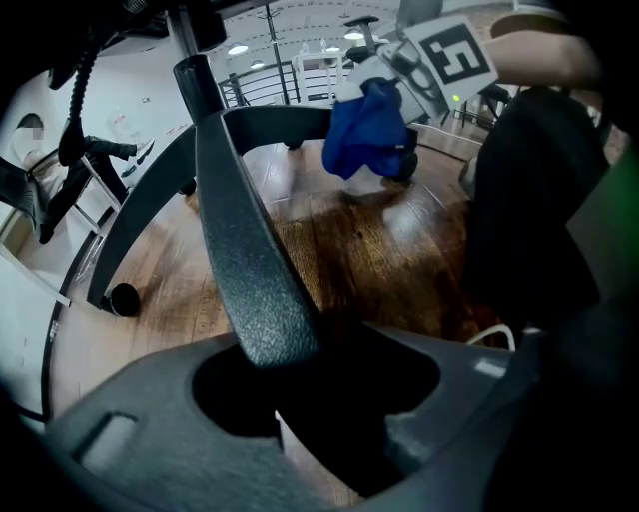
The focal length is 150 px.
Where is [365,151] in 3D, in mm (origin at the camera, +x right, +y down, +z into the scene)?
(58, -125, 165)

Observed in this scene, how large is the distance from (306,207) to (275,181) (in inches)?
5.29

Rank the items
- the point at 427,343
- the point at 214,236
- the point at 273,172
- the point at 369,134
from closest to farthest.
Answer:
1. the point at 427,343
2. the point at 214,236
3. the point at 369,134
4. the point at 273,172

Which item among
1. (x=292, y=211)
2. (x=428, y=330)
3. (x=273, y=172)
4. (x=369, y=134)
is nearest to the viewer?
(x=428, y=330)

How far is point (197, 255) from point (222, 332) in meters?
0.152

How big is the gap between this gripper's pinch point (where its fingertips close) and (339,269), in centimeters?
7.4

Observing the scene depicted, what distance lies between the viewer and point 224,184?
10.4 centimetres

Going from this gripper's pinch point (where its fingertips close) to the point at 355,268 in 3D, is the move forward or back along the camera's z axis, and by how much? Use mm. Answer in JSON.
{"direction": "forward", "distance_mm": 63}

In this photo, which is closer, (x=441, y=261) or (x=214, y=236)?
(x=214, y=236)

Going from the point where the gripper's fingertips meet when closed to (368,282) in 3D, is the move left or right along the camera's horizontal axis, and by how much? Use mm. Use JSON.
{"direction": "right", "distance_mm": 47}

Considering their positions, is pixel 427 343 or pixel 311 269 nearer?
pixel 427 343

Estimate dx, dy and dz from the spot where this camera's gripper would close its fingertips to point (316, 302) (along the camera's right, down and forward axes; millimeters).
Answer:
(-12, 1, 46)

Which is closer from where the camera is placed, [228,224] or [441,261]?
[228,224]

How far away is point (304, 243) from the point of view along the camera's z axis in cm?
20.3

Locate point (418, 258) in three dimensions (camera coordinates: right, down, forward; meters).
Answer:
(0.125, 0.009, 0.170)

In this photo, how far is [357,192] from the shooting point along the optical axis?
257mm

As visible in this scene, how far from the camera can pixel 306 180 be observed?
30.0cm

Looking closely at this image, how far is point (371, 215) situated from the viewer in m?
0.220

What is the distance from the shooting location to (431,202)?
22.7 cm

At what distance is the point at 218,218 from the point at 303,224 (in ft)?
0.458

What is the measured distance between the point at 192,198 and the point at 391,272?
534 mm

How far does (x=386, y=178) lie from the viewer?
0.279m

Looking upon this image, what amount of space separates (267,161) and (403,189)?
1.257 feet

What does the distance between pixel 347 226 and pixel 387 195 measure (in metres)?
0.108

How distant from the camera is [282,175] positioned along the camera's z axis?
330 mm

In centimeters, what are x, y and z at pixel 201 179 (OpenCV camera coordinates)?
(-10.4, -6.3, 10.6)

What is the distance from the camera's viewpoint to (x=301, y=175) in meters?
0.318
